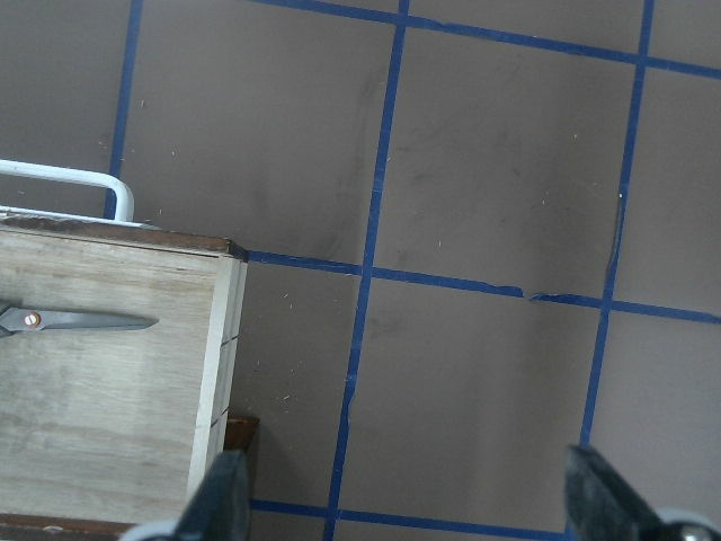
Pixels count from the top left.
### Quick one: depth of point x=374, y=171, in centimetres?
It's about 49.8 centimetres away.

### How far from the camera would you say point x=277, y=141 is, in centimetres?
Roughly 49.1 centimetres from the viewpoint.

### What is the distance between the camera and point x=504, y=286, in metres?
Close to 0.511 metres.

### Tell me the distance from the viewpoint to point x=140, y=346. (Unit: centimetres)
About 37.3 centimetres from the camera.

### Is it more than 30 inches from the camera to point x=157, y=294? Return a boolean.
False

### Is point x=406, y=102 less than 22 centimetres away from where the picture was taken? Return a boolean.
False

